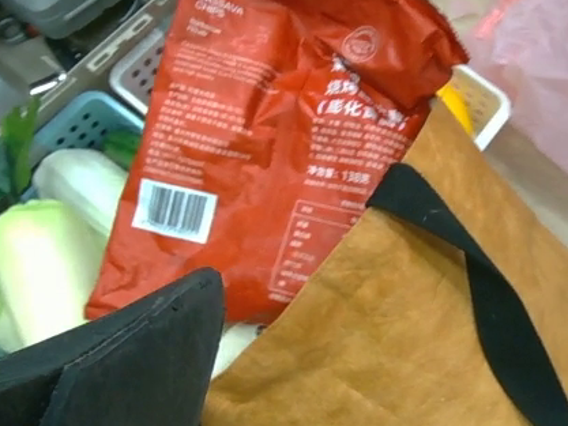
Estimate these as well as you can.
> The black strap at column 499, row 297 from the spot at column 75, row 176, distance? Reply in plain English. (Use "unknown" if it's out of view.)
It's about 35.0cm.
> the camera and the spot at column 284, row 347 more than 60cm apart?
no
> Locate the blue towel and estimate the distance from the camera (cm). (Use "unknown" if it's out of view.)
unknown
